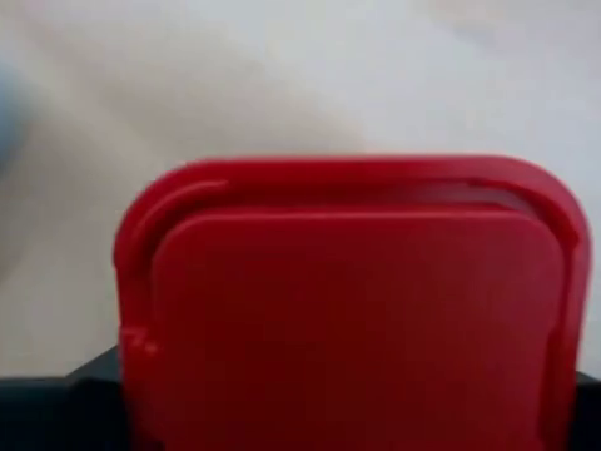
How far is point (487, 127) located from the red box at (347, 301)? 119 mm
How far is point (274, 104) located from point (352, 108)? 27 mm
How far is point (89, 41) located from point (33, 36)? 22 mm
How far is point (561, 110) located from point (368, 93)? 64 mm
